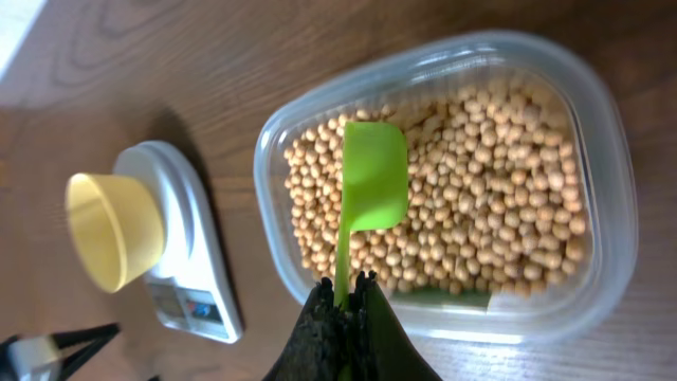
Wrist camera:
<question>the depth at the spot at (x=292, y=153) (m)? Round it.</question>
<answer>0.19 meters</answer>
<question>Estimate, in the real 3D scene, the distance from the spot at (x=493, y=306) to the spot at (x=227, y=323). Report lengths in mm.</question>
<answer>280 millimeters</answer>
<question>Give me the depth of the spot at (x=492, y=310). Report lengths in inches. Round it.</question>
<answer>6 inches</answer>
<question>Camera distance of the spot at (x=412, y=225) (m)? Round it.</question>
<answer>0.17 meters</answer>
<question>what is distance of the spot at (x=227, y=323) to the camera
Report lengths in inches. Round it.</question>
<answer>14 inches</answer>
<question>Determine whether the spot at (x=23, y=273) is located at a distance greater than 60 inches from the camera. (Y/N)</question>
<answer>N</answer>
